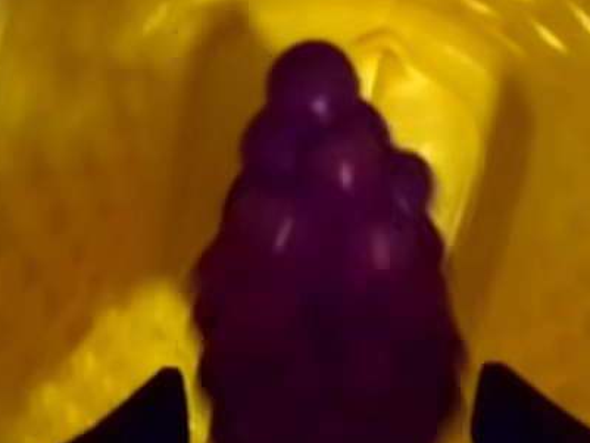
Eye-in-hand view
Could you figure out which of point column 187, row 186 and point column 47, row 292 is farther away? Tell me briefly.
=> Point column 187, row 186 is more distant.
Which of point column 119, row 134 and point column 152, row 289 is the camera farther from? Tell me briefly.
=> Point column 152, row 289 is further.
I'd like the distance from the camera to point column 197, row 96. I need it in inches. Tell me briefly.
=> Maybe 8 inches.
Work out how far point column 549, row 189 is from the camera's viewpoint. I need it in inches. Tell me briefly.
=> That's 8 inches.
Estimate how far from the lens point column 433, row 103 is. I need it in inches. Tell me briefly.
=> Around 8 inches.
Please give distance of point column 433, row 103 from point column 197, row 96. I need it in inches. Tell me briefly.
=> approx 3 inches
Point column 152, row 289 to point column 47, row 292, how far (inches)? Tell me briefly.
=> They're about 2 inches apart.
